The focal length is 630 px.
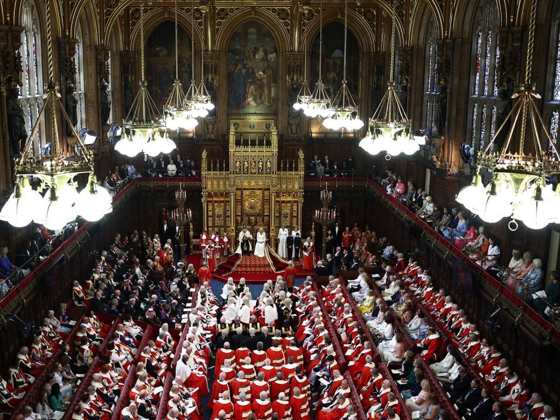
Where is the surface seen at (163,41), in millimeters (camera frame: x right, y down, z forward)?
(-5646, -8152, 30071)

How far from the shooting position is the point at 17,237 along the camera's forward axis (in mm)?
16916

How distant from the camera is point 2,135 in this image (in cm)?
1619

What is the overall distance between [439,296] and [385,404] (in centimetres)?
675

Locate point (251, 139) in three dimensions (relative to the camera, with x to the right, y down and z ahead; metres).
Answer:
(-1.43, -3.49, 30.89)

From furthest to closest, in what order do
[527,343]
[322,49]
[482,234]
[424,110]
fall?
[322,49] → [424,110] → [482,234] → [527,343]

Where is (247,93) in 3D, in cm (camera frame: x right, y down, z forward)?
(-159, -574, 3074)

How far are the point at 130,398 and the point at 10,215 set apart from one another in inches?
342

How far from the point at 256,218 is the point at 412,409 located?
15.5 meters

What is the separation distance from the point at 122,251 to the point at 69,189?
60.2 feet

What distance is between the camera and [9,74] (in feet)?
52.4

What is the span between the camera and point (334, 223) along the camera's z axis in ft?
94.6

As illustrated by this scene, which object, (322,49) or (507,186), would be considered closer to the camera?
(507,186)

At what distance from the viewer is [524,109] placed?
7.37m

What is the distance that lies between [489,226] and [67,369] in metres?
12.2

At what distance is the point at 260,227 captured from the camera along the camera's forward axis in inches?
1077

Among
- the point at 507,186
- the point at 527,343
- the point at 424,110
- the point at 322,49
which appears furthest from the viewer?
the point at 322,49

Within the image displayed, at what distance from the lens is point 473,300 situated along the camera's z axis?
17.2 meters

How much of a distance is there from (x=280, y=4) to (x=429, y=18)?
765 cm

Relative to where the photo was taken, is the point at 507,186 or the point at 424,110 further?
the point at 424,110

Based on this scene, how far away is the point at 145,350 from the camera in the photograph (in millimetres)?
15204

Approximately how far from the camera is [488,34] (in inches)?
785

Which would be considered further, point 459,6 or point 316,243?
point 316,243
